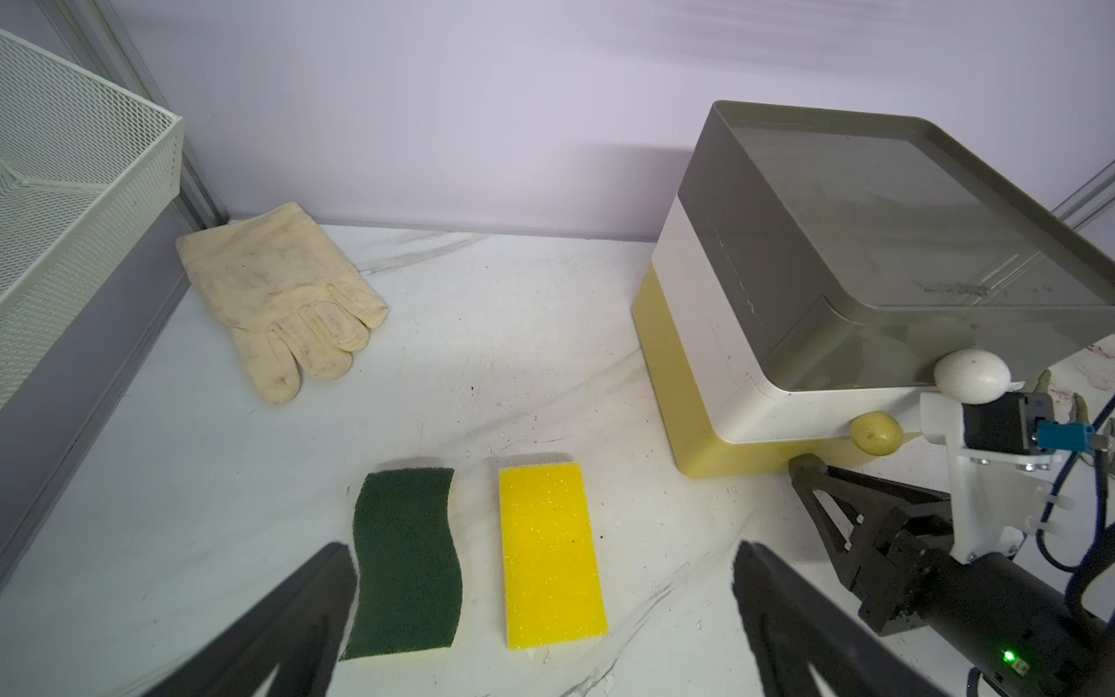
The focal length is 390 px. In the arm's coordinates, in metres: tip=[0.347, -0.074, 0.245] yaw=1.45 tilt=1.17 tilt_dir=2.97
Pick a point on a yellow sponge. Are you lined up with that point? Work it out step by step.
Yellow sponge: pixel (551, 577)
Spot straight below the gripper: (511, 646)
Offset right in the image ~ 0.027 m
Offset up in the image ~ 0.037 m
Image right, in the arm's axes = (cos(yaw), sin(yaw)) = (cos(1.45), sin(1.45)) = (0.121, 0.993)
Image up, in the arm's axes = (-sin(yaw), cos(yaw)) = (-0.993, 0.121)
Move = offset right * image right + offset up * image up = 0.027 * (0.121, 0.993) + 0.037 * (-0.993, 0.121) = (-0.033, 0.031) m
New position = tip + move = (0.347, -0.074) + (-0.033, 0.031) = (0.314, -0.043) m
Distance to move = sqrt((-0.033)**2 + 0.031**2) = 0.045 m
Lined up (within 0.02 m)? 0.045 >= 0.02, so no
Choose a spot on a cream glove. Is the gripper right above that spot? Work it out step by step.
Cream glove: pixel (276, 281)
Spot straight below the gripper: (511, 646)
Offset right in the image ~ -0.266 m
Offset up in the image ~ 0.290 m
Image right, in the arm's axes = (cos(yaw), sin(yaw)) = (cos(1.45), sin(1.45)) = (0.121, 0.993)
Image up, in the arm's axes = (-sin(yaw), cos(yaw)) = (-0.993, 0.121)
Move = offset right * image right + offset up * image up = -0.266 * (0.121, 0.993) + 0.290 * (-0.993, 0.121) = (-0.320, -0.229) m
New position = tip + move = (0.347, -0.074) + (-0.320, -0.229) = (0.027, -0.303) m
Distance to move = sqrt((-0.320)**2 + (-0.229)**2) = 0.393 m
Lined up (within 0.02 m)? 0.393 >= 0.02, so no
